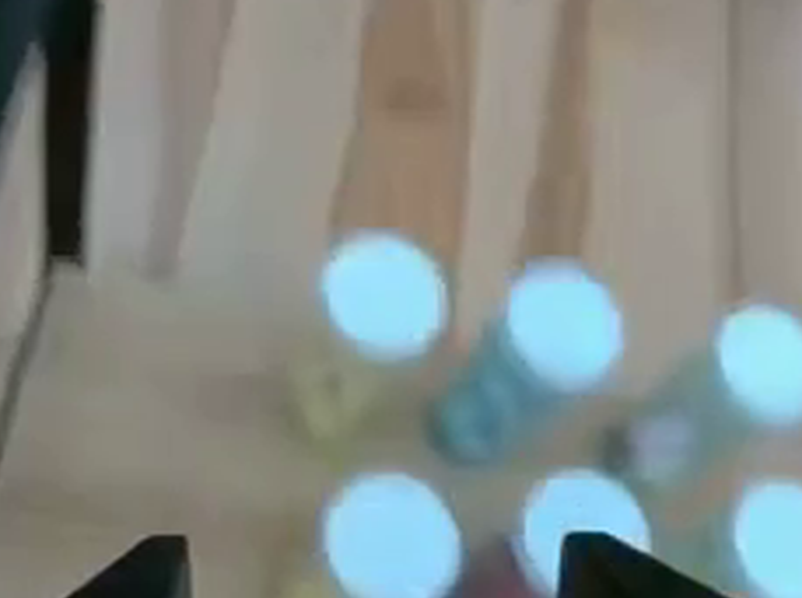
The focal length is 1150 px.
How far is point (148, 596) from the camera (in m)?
0.09
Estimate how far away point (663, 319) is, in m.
0.37
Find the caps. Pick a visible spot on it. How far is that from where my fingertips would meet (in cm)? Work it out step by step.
Where the fingertips would meet: at (401, 597), depth ≈ 10.9 cm
Caps: at (390, 529), depth ≈ 21.1 cm
Forward = object depth − fingertip depth = 21.1 − 10.9 = 10.2 cm
Right of the fingertips ≈ 0.8 cm
Down from the fingertips ≈ 0.5 cm
Straight-line distance = √(forward² + right² + down²) = √(10.2² + 0.8² + 0.5²) = 10.2 cm
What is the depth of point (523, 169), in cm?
38.7
